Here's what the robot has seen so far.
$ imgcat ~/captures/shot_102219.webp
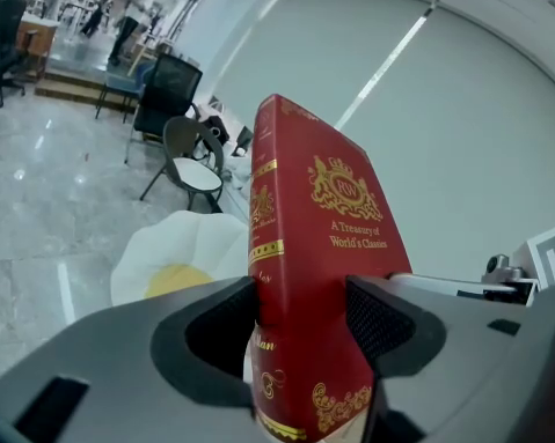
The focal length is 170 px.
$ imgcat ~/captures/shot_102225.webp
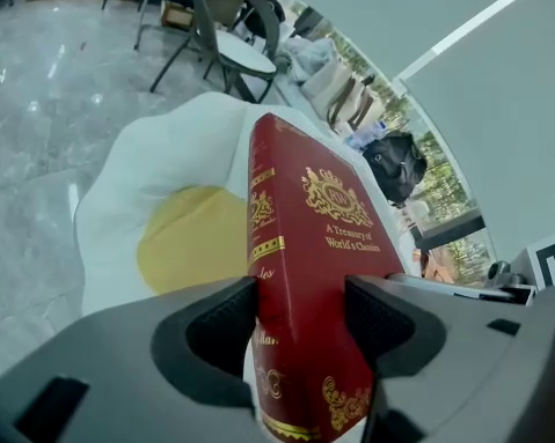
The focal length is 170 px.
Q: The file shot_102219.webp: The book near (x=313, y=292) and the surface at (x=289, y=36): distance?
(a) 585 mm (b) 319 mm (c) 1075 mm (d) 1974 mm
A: (d) 1974 mm
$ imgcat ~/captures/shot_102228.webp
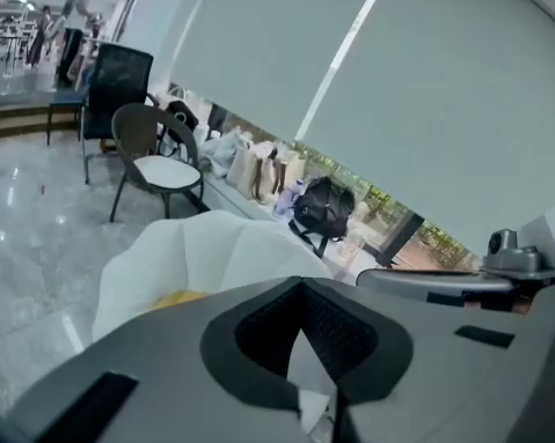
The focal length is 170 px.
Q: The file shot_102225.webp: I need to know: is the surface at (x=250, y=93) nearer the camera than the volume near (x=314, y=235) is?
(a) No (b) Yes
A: (a) No
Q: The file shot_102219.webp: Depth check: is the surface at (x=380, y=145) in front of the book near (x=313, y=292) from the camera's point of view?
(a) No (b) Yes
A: (a) No
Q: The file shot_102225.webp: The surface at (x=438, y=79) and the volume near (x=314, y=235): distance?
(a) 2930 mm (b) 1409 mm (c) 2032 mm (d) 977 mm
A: (d) 977 mm
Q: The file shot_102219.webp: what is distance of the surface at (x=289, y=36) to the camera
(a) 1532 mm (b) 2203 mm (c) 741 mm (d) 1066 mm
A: (d) 1066 mm
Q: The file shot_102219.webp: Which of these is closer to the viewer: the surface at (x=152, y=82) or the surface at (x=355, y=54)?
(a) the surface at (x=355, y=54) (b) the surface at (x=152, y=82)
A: (a) the surface at (x=355, y=54)
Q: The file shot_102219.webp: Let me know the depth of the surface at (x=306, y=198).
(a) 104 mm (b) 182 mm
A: (a) 104 mm
